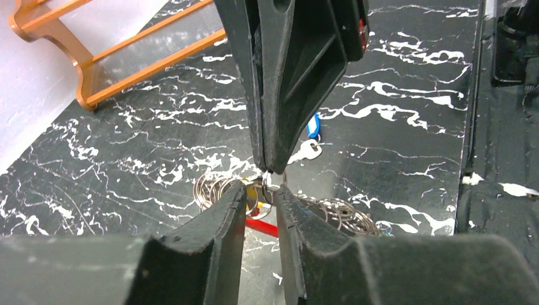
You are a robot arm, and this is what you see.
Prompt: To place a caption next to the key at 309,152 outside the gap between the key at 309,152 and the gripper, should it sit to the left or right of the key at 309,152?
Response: right

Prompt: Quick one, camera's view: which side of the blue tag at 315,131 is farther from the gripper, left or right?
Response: right

